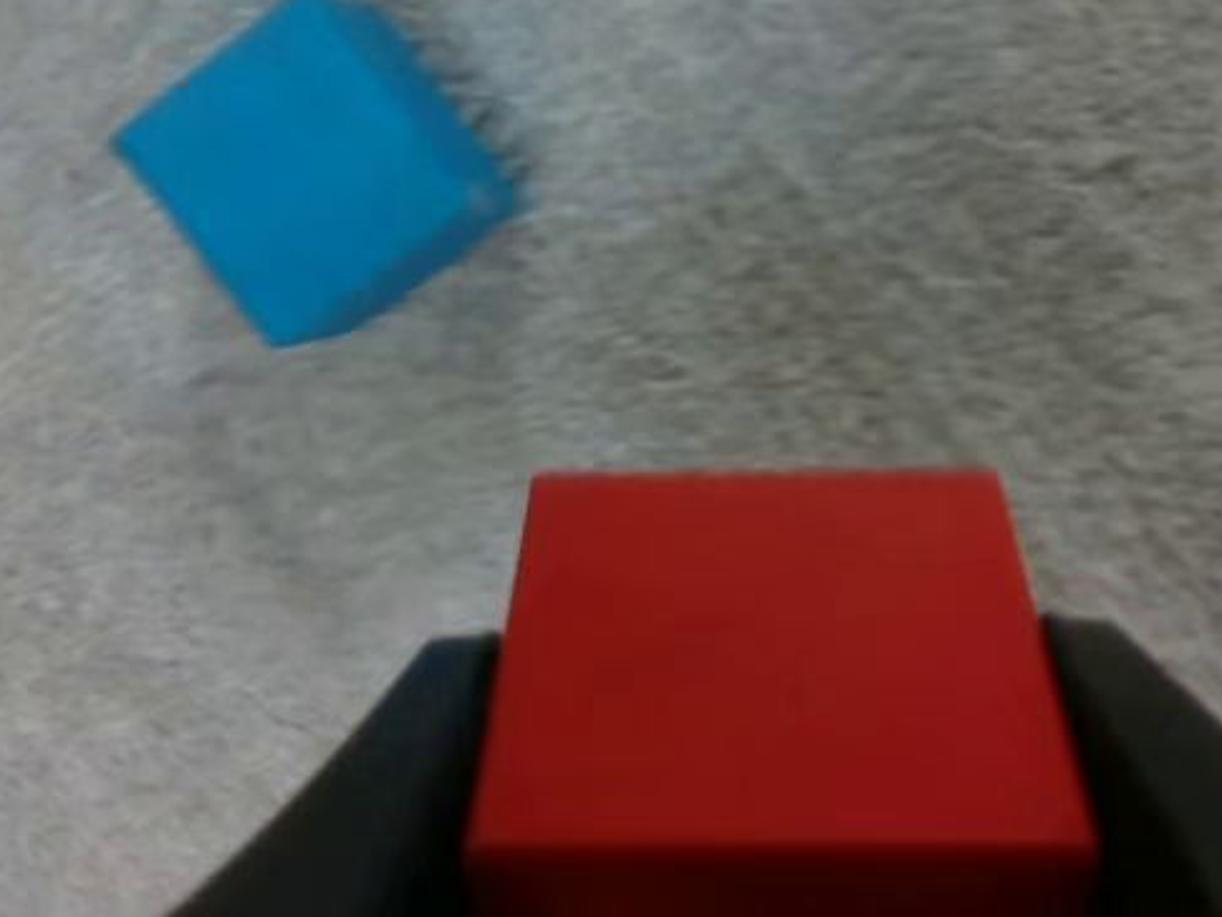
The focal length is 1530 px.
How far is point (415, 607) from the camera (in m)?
0.260
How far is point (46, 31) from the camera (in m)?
0.254
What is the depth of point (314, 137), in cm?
21.9
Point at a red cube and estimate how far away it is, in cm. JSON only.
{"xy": [781, 688], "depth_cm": 10.9}
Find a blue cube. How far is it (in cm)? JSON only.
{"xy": [314, 160], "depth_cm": 21.9}
